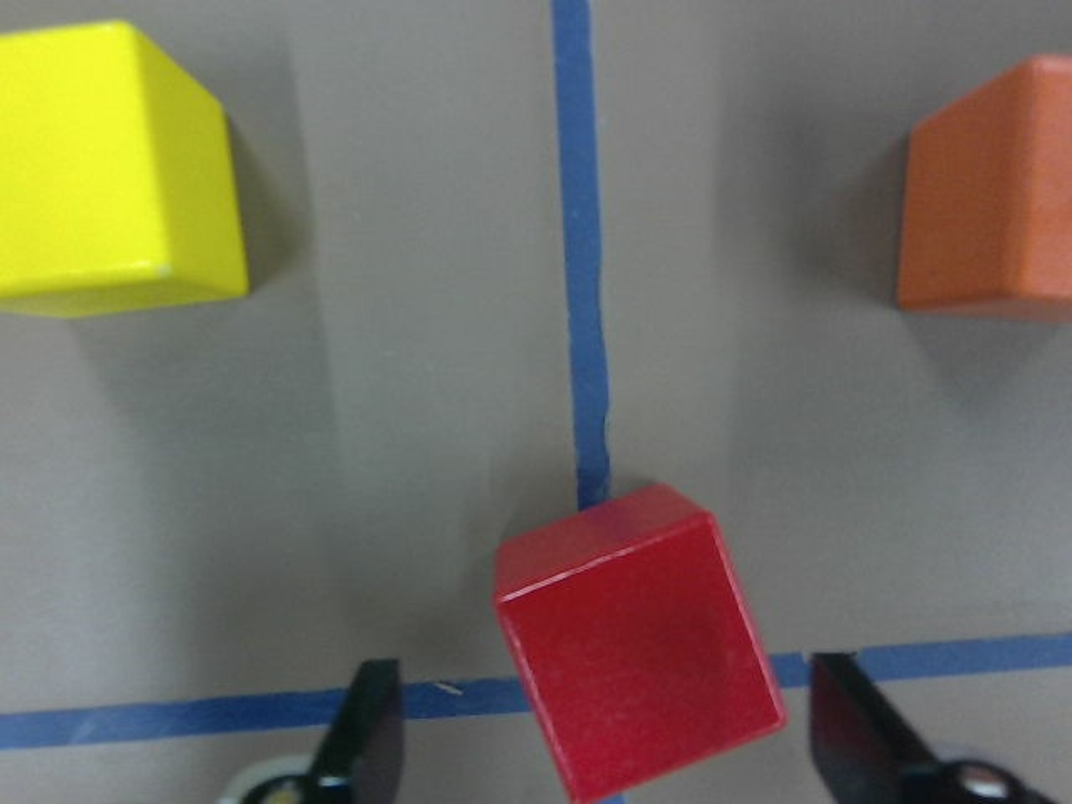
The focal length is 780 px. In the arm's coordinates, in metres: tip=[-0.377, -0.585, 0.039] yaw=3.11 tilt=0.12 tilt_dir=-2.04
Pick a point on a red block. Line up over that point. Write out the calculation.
Red block: pixel (645, 670)
Going straight down, the gripper lands at: (600, 683)
Offset right in the picture ≈ 0.010 m
Offset up in the picture ≈ 0.002 m
Picture right, in the arm's axes = (cos(yaw), sin(yaw)) = (cos(3.11), sin(3.11)) = (-1.000, 0.032)
Picture up, in the arm's axes = (-sin(yaw), cos(yaw)) = (-0.032, -1.000)
Move = offset right · picture right + offset up · picture up = 0.010 · (-1.000, 0.032) + 0.002 · (-0.032, -1.000) = (-0.010, -0.002) m
Target = tip + move = (-0.377, -0.585) + (-0.010, -0.002) = (-0.387, -0.587) m
Distance to move = √((-0.010)² + (-0.002)²) = 0.010 m
Lined up to begin with (within 0.02 m)? 0.010 < 0.02, so yes
